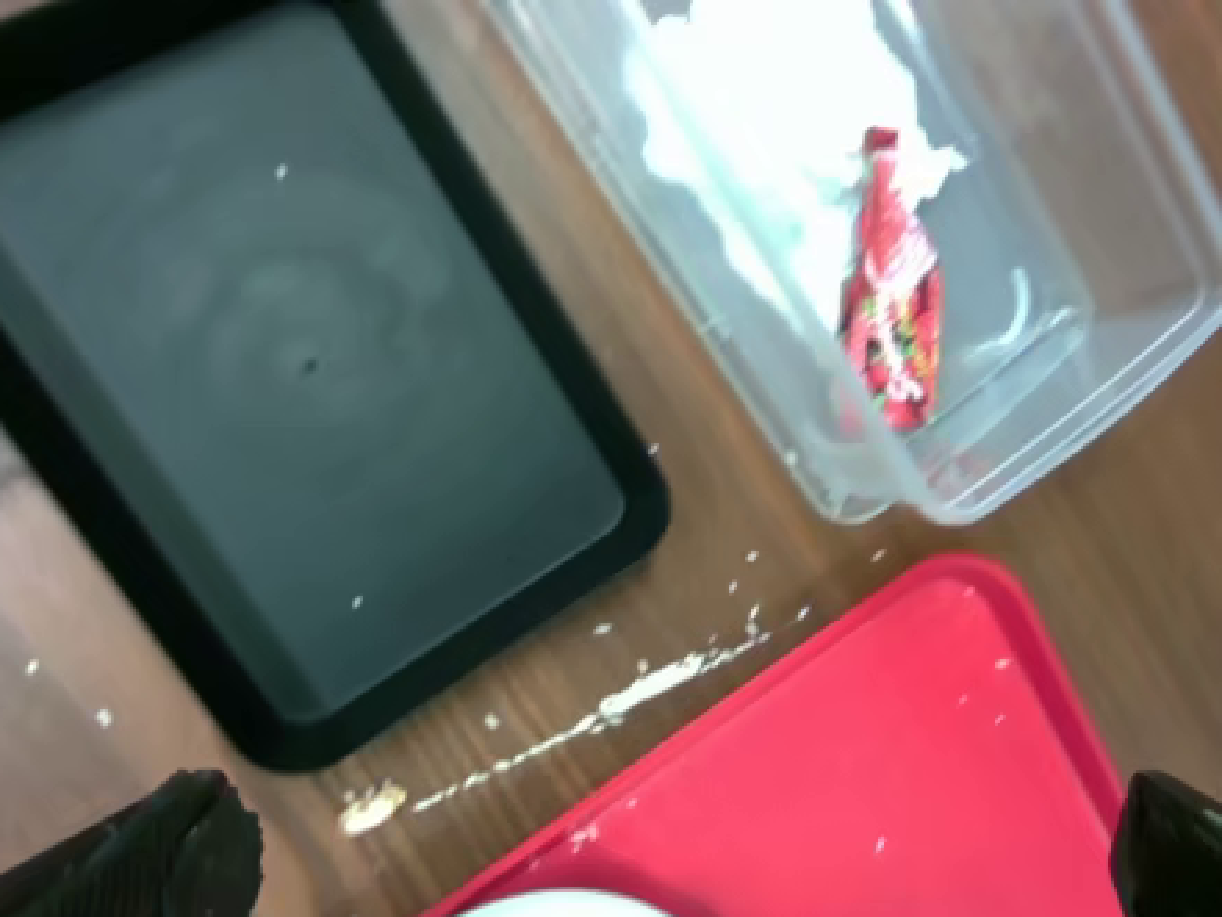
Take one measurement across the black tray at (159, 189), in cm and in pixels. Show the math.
True span ~ 20.1 cm
Opposite edges: (30, 462), (473, 167)
Apparent span = sqrt((473 - 30)**2 + (462 - 167)**2) = 532 px
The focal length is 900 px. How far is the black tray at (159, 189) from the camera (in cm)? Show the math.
Distance = focal length * true span / apparent span = 900 * 20.1 / 532 = 34.0 cm
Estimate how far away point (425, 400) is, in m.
0.37
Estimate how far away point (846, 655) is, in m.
0.43
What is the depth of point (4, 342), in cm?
32.6
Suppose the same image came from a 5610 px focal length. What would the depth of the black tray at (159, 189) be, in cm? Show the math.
Distance = focal length * true span / apparent span = 5610 * 20.1 / 532 = 212.0 cm
